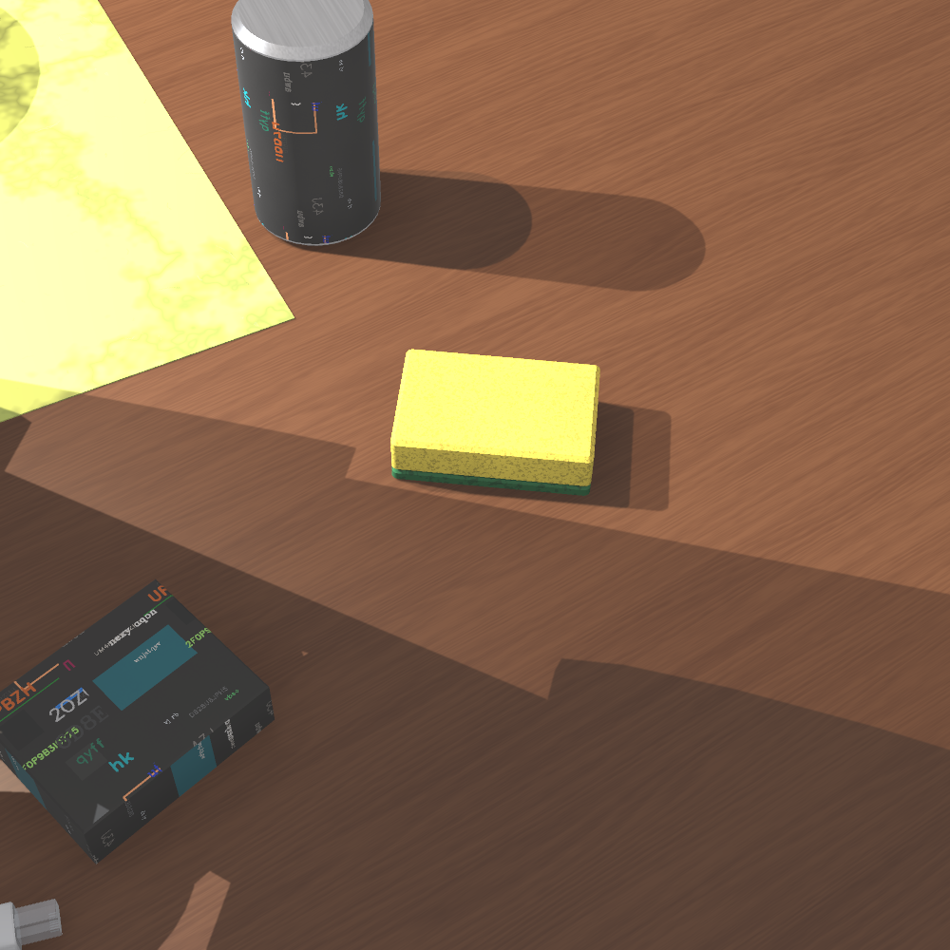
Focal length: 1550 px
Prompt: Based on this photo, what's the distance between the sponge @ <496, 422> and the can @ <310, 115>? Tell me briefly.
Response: They're about 173 millimeters apart.

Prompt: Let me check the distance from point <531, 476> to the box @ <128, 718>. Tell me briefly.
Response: Roughly 207 millimeters.

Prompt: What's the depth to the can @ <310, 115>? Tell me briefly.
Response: That's 727 millimeters.

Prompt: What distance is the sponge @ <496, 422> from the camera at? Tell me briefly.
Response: Close to 691 millimeters.

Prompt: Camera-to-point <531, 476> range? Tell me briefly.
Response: It's roughly 691 millimeters from the lens.

